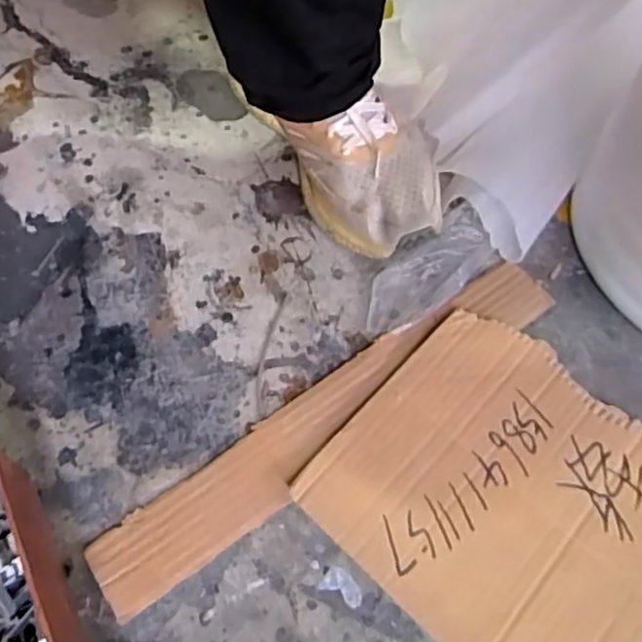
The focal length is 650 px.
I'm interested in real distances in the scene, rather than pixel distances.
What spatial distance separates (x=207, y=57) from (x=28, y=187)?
24.1 cm

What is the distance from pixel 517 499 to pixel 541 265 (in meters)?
0.203

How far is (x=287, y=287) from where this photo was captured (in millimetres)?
548

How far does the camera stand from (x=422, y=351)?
504 mm

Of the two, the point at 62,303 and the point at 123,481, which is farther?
the point at 62,303

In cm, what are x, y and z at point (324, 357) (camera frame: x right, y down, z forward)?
(0.2, 2.8, 51.6)

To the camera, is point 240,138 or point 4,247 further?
point 240,138

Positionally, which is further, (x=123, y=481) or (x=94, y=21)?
(x=94, y=21)

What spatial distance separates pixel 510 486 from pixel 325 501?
12.8cm

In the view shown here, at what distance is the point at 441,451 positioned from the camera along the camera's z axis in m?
0.473

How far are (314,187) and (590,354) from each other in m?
0.262

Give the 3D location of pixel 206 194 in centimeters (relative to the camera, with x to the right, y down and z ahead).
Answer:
(-10.7, -11.8, 59.7)

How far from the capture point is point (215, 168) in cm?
61.1

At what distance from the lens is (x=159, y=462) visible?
47.4cm

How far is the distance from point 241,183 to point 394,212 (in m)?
0.155

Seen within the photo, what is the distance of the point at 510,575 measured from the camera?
0.440 meters

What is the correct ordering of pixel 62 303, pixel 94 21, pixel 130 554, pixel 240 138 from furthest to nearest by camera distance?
1. pixel 94 21
2. pixel 240 138
3. pixel 62 303
4. pixel 130 554

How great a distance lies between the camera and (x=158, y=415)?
0.491m

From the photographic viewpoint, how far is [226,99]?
2.141ft

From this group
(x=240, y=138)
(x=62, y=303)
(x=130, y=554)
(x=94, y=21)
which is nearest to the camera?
(x=130, y=554)

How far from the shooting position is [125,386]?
50.1cm

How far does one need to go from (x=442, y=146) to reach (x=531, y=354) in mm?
196

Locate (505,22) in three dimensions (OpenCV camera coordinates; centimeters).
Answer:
(15.9, -25.8, 56.6)
